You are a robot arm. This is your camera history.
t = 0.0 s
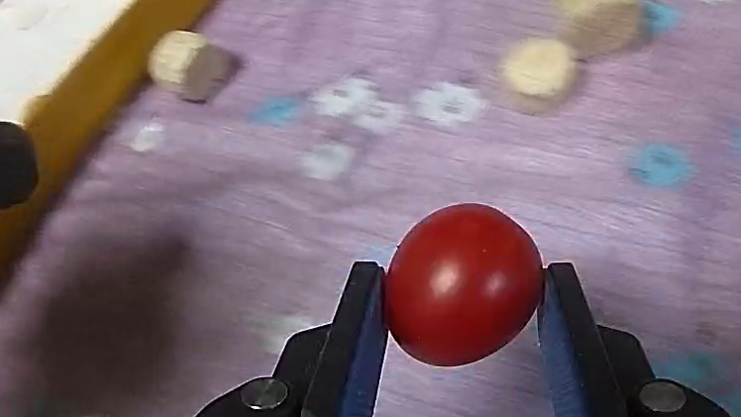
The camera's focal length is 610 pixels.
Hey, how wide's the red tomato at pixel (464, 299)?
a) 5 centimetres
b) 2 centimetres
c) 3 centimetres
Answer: c) 3 centimetres
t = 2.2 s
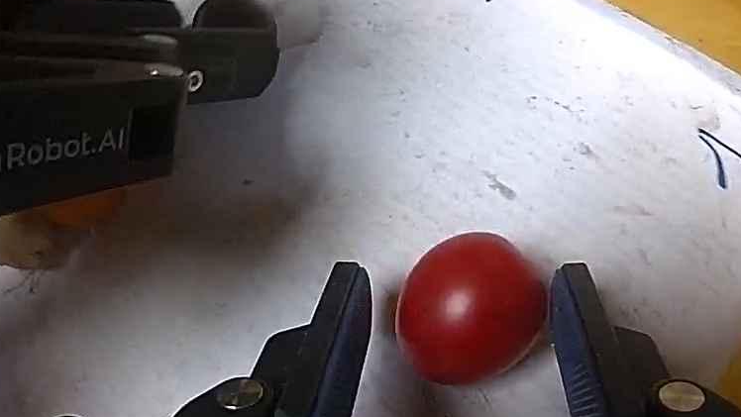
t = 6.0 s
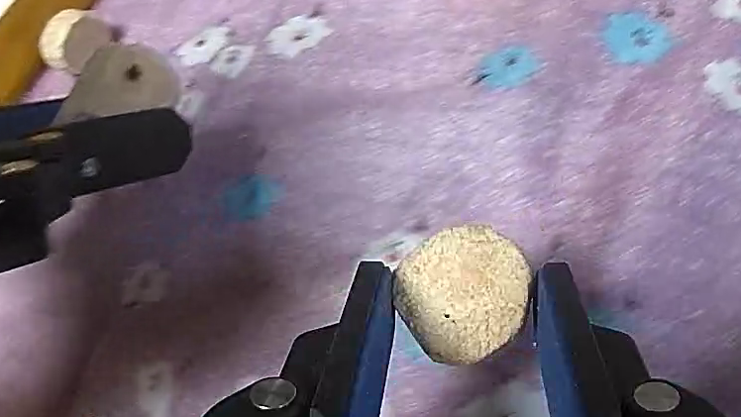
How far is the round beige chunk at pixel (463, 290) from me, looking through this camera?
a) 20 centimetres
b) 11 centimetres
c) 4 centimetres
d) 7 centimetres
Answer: b) 11 centimetres
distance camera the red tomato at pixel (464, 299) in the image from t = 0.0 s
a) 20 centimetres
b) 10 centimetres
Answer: b) 10 centimetres
